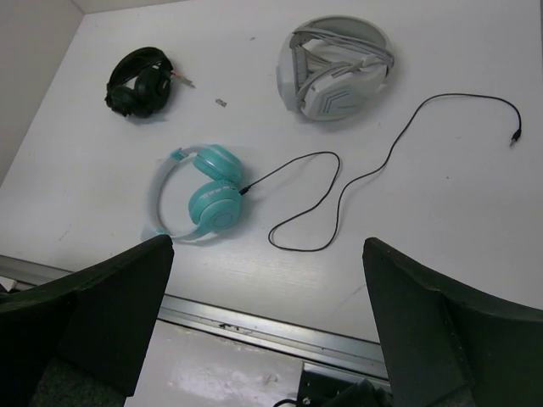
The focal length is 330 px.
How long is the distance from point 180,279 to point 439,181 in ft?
1.474

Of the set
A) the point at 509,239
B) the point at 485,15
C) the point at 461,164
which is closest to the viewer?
the point at 509,239

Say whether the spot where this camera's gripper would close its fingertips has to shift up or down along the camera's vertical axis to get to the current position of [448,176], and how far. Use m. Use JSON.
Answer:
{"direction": "up", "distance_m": 0.056}

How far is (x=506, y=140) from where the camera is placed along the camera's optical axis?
494 millimetres

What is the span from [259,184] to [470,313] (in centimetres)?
52.9

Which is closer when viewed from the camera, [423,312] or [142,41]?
[423,312]

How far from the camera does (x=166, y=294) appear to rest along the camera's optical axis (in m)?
0.569

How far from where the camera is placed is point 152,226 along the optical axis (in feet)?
2.041

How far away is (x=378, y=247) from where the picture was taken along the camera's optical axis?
0.422 ft

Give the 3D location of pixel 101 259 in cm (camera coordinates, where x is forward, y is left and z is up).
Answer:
(63.5, 34.1, -11.1)

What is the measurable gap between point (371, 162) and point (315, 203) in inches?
4.44

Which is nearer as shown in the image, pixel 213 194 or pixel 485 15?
pixel 213 194

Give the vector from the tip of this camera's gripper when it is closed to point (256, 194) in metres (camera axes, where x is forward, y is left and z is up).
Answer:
(0.435, 0.033, 0.031)

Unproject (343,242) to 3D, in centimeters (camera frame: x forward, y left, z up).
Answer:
(51.1, -9.8, -6.4)

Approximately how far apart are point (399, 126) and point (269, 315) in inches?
14.55

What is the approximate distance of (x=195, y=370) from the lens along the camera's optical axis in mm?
502

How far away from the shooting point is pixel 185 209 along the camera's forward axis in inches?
24.31

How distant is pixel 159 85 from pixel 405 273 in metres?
0.705

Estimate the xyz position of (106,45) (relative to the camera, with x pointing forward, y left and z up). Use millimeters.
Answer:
(871, 456, 412)

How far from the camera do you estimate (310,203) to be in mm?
549

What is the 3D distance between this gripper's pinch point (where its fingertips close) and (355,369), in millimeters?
379

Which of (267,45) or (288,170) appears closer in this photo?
(288,170)

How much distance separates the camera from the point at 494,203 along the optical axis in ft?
1.539

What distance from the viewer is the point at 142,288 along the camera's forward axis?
4.65 inches

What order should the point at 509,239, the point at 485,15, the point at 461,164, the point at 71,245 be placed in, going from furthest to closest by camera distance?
1. the point at 71,245
2. the point at 485,15
3. the point at 461,164
4. the point at 509,239

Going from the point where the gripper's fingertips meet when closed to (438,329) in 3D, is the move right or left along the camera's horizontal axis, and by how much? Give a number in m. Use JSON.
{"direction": "right", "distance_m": 0.044}

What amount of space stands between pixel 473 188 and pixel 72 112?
0.884m
